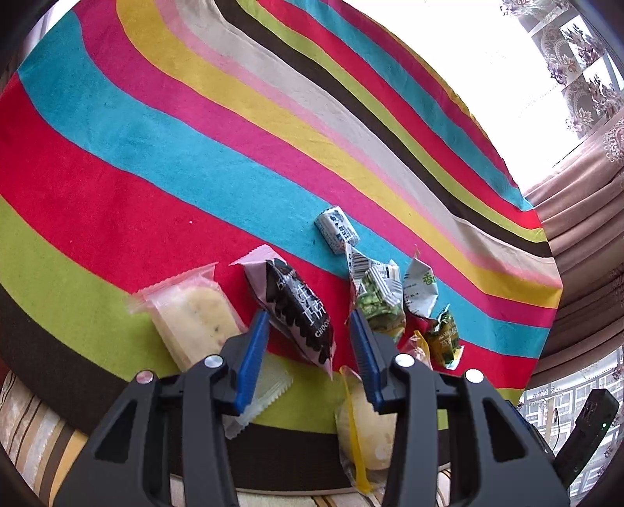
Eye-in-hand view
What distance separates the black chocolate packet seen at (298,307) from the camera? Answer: 11.9 centimetres
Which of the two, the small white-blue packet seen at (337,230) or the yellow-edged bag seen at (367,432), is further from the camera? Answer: The small white-blue packet
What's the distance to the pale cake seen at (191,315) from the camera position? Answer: 9.5 centimetres
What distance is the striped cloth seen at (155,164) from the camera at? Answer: 13.2 centimetres
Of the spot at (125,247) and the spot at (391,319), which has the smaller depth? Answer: The spot at (125,247)
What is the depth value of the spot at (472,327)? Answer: 28.4 centimetres
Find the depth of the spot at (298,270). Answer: 16.4 centimetres
